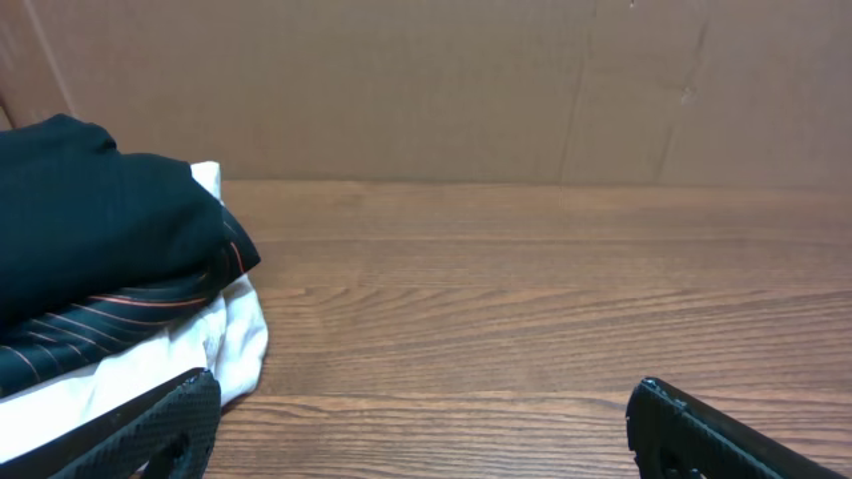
<question>Figure out whether the striped black garment at pixel 63,339 lies left or right of the hand.
A: left B: right</question>
<answer>A: left</answer>
<question>how far till the fingertips are even with the dark fabric at pixel 111,218
A: 0.40 m B: 0.25 m C: 0.09 m D: 0.15 m</question>
<answer>D: 0.15 m</answer>
<question>the depth at the striped black garment at pixel 63,339?
A: 0.22 m B: 0.12 m</question>
<answer>A: 0.22 m</answer>
<question>Can you confirm the dark fabric at pixel 111,218 lies to the right of the end effector?
A: Yes B: No</question>
<answer>B: No</answer>
